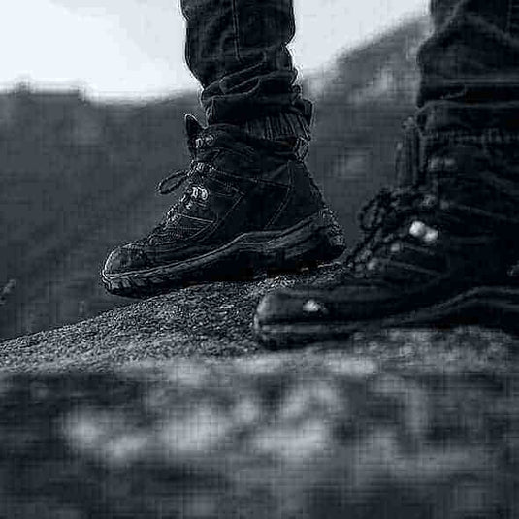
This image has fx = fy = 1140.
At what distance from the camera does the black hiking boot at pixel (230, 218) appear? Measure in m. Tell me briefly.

Its depth is about 1.38 m.

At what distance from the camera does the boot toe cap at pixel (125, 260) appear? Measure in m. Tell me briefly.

Its depth is about 1.40 m.

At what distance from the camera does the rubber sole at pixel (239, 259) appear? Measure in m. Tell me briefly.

Its depth is about 1.39 m.

